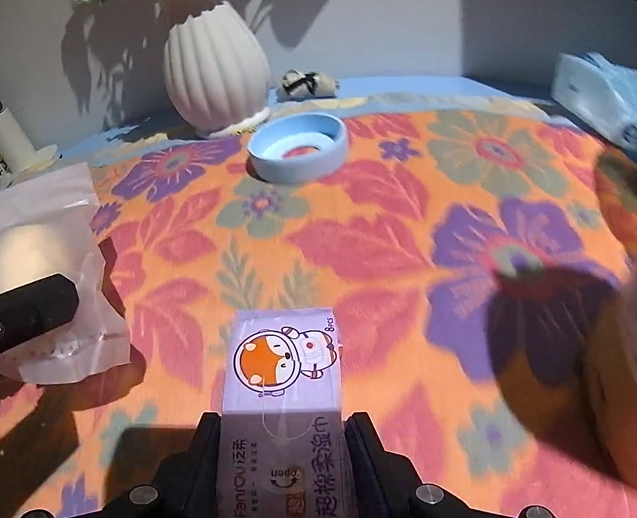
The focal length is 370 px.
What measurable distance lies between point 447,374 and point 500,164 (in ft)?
0.522

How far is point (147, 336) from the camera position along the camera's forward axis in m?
0.166

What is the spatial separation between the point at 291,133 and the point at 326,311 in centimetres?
18.1

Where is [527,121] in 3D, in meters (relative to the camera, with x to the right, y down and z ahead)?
(0.167, -0.117, 0.254)

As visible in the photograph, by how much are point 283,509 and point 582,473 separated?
0.353 ft

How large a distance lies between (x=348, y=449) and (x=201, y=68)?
287 mm

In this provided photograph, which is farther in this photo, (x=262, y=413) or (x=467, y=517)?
(x=262, y=413)

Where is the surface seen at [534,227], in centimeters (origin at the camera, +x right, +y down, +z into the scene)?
(11.8, -2.2, 18.1)

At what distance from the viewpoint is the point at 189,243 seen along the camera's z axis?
0.693 ft

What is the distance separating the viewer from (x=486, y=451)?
4.26 inches

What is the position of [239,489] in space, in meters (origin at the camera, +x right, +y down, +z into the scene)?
(-0.020, 0.061, 0.085)

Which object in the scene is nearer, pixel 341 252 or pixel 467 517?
pixel 467 517

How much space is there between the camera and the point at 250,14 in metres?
0.352

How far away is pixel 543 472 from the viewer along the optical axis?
0.321 ft

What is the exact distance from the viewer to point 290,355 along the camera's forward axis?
0.121 metres

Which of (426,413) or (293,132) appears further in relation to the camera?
(293,132)

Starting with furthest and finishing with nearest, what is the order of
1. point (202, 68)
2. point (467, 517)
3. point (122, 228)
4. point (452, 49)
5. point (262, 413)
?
point (452, 49)
point (202, 68)
point (122, 228)
point (262, 413)
point (467, 517)

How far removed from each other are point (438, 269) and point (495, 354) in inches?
1.94

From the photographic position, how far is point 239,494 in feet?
0.274

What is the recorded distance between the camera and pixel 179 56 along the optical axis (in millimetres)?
261

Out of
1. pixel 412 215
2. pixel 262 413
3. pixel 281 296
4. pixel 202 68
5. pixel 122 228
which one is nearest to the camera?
pixel 262 413

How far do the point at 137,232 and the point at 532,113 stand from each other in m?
0.345

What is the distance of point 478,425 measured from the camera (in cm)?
11.5
